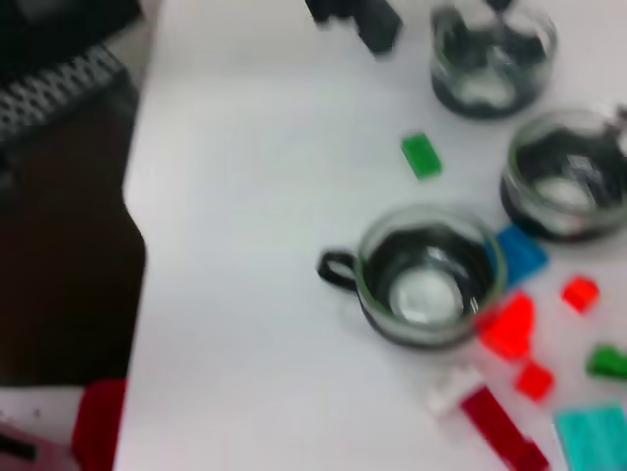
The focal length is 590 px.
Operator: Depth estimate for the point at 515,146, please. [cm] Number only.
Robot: 34.9
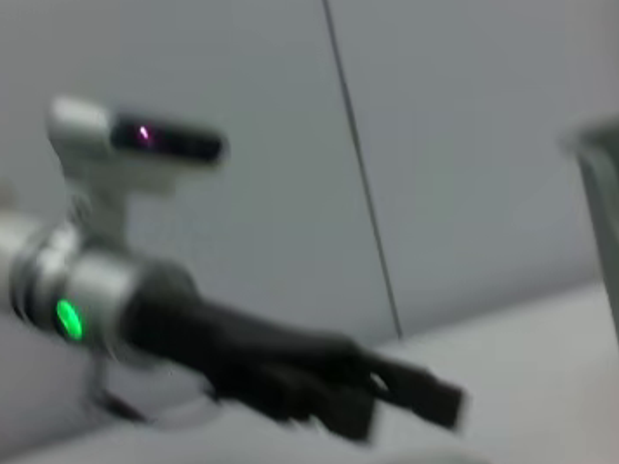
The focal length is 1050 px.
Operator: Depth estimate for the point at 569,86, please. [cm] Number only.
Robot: 86.7
